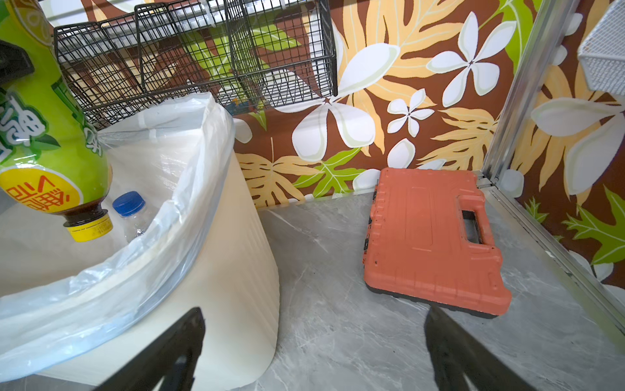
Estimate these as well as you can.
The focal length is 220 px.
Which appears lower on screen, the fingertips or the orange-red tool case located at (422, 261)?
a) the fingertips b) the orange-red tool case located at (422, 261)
a
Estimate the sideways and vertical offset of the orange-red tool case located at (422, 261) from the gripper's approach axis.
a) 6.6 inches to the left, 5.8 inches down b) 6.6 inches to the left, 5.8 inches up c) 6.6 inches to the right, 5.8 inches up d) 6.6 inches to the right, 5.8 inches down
d
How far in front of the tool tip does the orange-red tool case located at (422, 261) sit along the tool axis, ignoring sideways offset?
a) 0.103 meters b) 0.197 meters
b
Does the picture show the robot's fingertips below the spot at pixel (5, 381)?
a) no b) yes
a
